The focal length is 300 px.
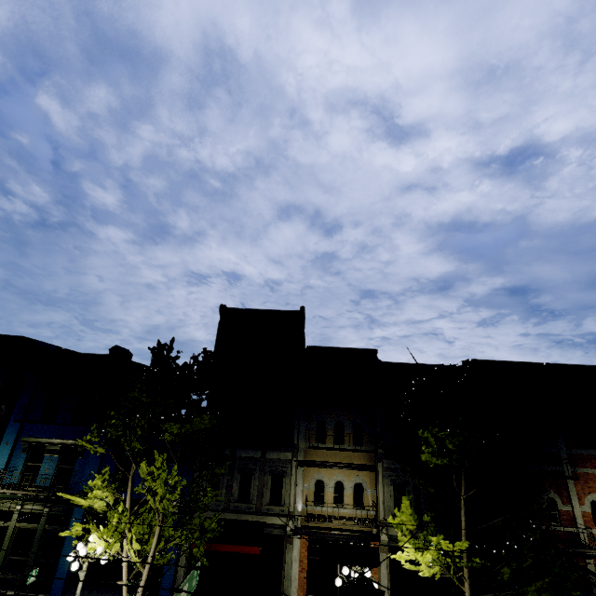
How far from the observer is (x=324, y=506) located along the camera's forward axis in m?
14.9

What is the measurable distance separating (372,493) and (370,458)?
5.02 ft

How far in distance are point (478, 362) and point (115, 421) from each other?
1800cm

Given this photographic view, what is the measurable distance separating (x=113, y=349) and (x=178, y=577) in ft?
38.3

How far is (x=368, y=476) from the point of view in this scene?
600 inches

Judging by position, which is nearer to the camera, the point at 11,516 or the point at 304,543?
the point at 304,543

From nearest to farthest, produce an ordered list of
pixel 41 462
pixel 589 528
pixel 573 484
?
pixel 589 528
pixel 573 484
pixel 41 462

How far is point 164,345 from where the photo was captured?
13477mm

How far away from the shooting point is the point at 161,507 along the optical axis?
11.5 m

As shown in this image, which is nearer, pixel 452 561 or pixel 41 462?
pixel 452 561

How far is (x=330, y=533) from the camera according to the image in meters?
14.0

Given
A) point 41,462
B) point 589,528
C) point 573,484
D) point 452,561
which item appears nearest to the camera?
point 452,561

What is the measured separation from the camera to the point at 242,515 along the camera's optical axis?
14.5 meters

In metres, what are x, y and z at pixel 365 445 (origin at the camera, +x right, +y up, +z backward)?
(3.57, -7.81, -15.77)

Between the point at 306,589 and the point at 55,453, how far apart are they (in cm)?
1442

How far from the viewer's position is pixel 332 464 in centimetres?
1534

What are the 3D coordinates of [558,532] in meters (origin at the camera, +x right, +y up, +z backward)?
(11.29, -10.16, -12.93)

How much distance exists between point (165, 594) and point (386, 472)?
11439 millimetres

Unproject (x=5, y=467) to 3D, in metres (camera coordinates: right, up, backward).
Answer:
(-15.35, -8.86, -15.62)

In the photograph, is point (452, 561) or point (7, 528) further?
point (7, 528)

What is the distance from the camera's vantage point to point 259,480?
49.6 ft

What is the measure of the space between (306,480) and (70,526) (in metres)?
11.6

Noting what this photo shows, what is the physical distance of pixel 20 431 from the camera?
643 inches
